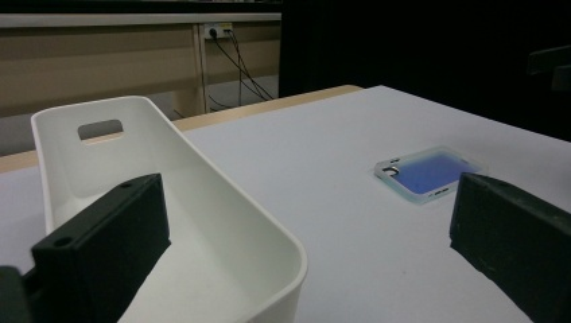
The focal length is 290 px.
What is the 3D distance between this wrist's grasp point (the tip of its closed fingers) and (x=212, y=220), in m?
0.142

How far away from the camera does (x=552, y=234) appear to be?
0.198ft

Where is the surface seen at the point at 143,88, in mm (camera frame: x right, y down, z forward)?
(-779, -405, 1597)

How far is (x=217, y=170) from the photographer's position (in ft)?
0.652

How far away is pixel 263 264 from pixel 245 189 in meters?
0.167

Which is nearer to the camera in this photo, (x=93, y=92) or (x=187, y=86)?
(x=93, y=92)

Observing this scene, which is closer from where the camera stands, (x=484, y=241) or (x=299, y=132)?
(x=484, y=241)

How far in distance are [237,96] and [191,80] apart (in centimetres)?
55.0

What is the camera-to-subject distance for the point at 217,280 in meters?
0.232

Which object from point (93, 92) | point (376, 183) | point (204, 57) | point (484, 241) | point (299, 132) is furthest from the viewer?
point (204, 57)

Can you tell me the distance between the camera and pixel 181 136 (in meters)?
0.236

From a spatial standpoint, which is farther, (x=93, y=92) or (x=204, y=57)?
(x=204, y=57)

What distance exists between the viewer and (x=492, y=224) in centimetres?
7.4

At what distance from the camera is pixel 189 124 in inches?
20.84

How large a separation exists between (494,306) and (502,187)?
0.214 m

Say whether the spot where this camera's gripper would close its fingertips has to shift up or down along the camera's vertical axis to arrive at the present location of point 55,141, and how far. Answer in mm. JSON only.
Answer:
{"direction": "up", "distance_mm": 26}

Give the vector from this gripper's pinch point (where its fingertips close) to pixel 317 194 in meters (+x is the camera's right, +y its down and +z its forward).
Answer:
(0.027, 0.030, 0.226)

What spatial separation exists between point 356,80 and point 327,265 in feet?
3.914

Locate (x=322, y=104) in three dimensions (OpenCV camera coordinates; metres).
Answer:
(0.077, -0.120, 0.607)

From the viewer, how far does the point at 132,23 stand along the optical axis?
133.2 centimetres

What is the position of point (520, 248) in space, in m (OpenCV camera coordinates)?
(0.055, 0.020, 0.067)

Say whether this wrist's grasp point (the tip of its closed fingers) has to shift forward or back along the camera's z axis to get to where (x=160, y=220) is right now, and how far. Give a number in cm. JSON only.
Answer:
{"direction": "back", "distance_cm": 2.7}

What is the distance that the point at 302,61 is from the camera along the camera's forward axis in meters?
1.527

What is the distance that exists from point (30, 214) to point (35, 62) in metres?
1.377

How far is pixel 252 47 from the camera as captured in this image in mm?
1877

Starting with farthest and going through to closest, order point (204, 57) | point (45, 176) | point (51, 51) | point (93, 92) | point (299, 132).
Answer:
point (204, 57) > point (93, 92) > point (51, 51) > point (299, 132) > point (45, 176)

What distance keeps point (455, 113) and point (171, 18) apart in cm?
137.2
